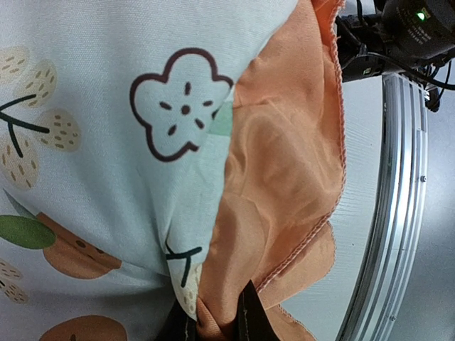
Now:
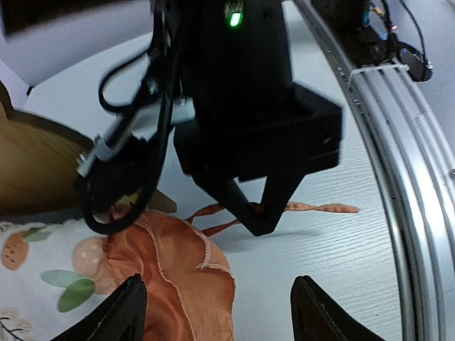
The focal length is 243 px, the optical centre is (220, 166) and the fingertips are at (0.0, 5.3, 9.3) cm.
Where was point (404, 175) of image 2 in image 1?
[397, 160]
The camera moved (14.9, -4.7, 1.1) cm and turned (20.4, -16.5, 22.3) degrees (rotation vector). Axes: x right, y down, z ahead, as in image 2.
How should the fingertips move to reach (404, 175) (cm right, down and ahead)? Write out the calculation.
Match in image 1: (397, 160)
Lens distortion: too large to triangulate
Depth by eye ≈ 21.7 cm
Right of the camera ≈ 20.5 cm
Down from the camera ≈ 1.1 cm
From the fingertips = (right, down, depth) - fingertips = (20.5, 1.1, 21.7) - (0.0, 5.3, 9.3) = (20.5, -4.2, 12.4) cm
Between the fingers? no
